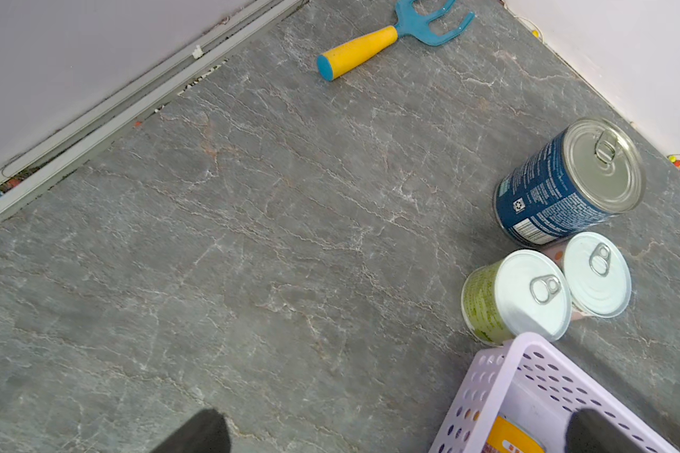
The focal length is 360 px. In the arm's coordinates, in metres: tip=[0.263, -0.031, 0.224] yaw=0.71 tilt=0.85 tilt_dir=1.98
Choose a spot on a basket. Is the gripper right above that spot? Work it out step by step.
Basket: pixel (546, 392)
Going straight down, the gripper lands at: (305, 381)
Gap right in the picture ~ 0.212 m
Gap up in the picture ~ -0.011 m
Picture right, in the arm's axes = (cos(yaw), sin(yaw)) = (cos(0.71), sin(0.71)) = (0.758, 0.652)
Picture up, in the arm's axes = (-sin(yaw), cos(yaw)) = (-0.652, 0.758)
Move = gap right * picture right + gap up * picture up = 0.212 * (0.758, 0.652) + (-0.011) * (-0.652, 0.758) = (0.168, 0.130) m
Goal = tip + move = (0.263, -0.031) + (0.168, 0.130) = (0.431, 0.099) m
Length of the move = sqrt(0.168**2 + 0.130**2) = 0.212 m
Lined up (within 0.02 m)? 0.212 >= 0.02, so no
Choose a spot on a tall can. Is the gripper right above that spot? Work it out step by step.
Tall can: pixel (578, 182)
Going straight down, the gripper lands at: (305, 381)
Gap right in the picture ~ 0.195 m
Gap up in the picture ~ 0.142 m
Picture right, in the arm's axes = (cos(yaw), sin(yaw)) = (cos(0.71), sin(0.71)) = (0.758, 0.652)
Picture up, in the arm's axes = (-sin(yaw), cos(yaw)) = (-0.652, 0.758)
Move = gap right * picture right + gap up * picture up = 0.195 * (0.758, 0.652) + 0.142 * (-0.652, 0.758) = (0.055, 0.235) m
Goal = tip + move = (0.263, -0.031) + (0.055, 0.235) = (0.318, 0.204) m
Length of the move = sqrt(0.055**2 + 0.235**2) = 0.241 m
Lined up (within 0.02 m)? 0.241 >= 0.02, so no
